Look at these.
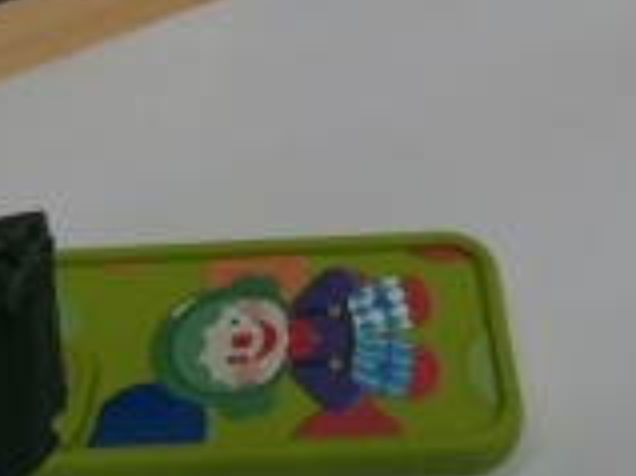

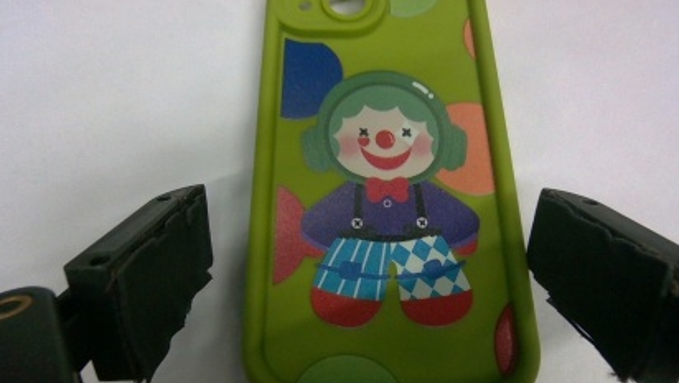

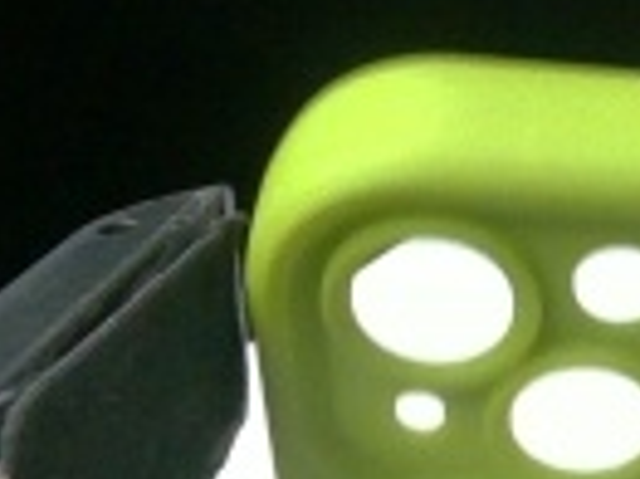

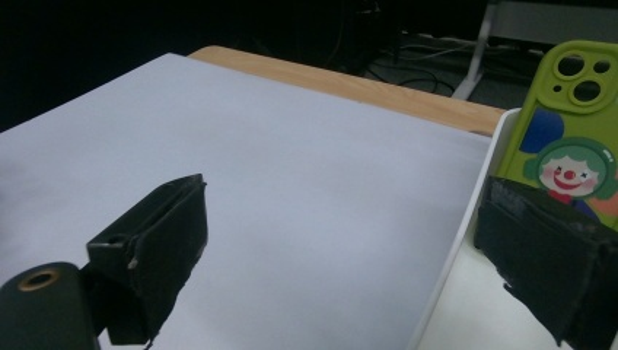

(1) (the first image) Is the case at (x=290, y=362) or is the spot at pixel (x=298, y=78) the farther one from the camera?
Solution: Farther: the spot at pixel (x=298, y=78)
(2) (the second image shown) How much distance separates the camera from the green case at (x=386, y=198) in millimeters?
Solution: 102 mm.
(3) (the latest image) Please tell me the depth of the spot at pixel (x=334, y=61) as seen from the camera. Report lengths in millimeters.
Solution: Somewhere near 1625 mm.
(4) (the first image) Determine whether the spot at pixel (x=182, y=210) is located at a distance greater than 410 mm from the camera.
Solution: No
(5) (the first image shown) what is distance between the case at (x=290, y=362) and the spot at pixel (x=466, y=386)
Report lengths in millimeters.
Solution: approx 47 mm
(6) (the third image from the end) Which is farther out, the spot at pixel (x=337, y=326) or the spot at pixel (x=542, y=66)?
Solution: The spot at pixel (x=542, y=66) is farther.
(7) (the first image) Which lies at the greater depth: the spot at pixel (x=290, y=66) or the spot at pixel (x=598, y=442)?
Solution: the spot at pixel (x=290, y=66)
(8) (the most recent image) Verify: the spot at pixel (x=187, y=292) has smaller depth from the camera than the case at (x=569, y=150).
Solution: No
